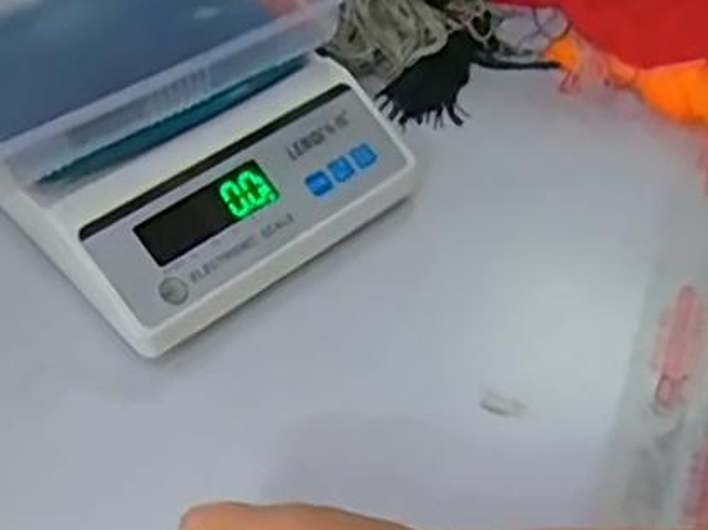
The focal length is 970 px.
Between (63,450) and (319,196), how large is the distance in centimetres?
19.4

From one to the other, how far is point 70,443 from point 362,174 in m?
0.215

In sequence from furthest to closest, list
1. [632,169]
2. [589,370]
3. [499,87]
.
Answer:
[499,87] > [632,169] > [589,370]

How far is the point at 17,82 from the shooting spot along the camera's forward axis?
1.785 feet

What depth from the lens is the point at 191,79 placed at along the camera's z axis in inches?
19.99

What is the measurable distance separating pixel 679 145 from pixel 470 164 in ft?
0.430

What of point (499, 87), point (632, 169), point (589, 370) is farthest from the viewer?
point (499, 87)

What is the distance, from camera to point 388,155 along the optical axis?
0.552 meters

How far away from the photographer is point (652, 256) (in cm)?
52.8

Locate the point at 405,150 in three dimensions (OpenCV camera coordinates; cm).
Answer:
(3.0, -6.6, 55.8)

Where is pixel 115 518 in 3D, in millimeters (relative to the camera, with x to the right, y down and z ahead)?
(-128, 137, 530)

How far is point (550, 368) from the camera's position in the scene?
0.495 metres

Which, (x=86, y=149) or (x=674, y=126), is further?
(x=674, y=126)

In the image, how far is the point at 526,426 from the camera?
1.561ft

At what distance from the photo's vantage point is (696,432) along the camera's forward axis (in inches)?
18.05

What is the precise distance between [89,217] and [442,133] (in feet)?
0.748

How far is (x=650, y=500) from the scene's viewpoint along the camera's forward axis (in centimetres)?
44.5

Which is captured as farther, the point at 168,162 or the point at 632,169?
the point at 632,169

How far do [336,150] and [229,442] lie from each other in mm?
171

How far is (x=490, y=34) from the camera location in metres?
0.659

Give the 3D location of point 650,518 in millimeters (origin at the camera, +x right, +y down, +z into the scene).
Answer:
(139, 119, 441)

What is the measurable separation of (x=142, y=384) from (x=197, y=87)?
160mm

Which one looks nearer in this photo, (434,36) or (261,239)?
(261,239)
